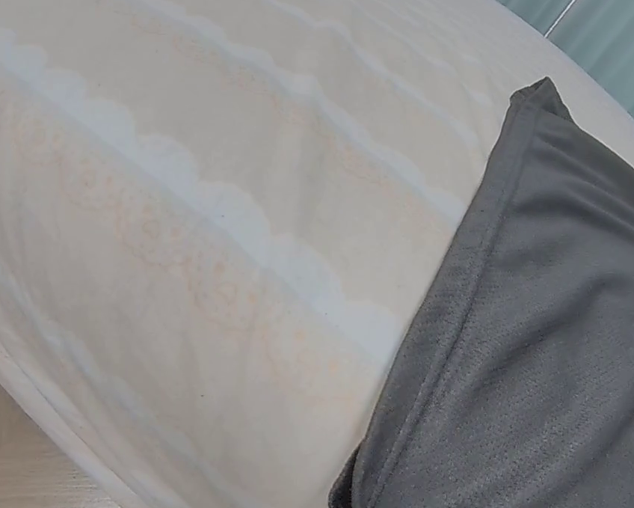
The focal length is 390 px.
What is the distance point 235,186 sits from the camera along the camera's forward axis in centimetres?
12.2

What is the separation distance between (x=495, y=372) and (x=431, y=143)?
0.118 meters

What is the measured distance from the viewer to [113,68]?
14.0 cm

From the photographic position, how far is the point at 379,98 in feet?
0.641

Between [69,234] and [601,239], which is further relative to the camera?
[601,239]

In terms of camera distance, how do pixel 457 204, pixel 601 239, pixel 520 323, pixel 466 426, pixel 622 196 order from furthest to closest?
pixel 622 196 > pixel 601 239 > pixel 457 204 > pixel 520 323 > pixel 466 426

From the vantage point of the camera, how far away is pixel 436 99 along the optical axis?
228 millimetres

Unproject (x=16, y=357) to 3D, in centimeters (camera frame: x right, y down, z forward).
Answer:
(-15.5, 4.3, 16.6)

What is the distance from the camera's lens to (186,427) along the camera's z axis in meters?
0.103

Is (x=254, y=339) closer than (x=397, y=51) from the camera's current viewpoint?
Yes

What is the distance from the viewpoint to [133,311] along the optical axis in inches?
4.08

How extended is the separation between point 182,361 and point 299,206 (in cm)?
5.9

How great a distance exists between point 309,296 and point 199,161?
0.056 m

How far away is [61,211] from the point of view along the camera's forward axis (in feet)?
0.364

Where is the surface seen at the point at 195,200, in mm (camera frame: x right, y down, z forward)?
(-35, -17, 115)

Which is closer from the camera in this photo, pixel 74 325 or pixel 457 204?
pixel 74 325

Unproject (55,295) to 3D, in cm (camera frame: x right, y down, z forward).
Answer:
(-8.5, 0.9, 11.4)

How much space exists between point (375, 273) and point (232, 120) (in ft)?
0.246

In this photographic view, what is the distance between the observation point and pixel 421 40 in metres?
0.302

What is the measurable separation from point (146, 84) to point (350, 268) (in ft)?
0.337

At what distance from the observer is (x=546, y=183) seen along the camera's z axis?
19.5 centimetres

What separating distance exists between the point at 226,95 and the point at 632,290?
0.706 ft

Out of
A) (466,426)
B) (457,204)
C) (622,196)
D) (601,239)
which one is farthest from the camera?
(622,196)
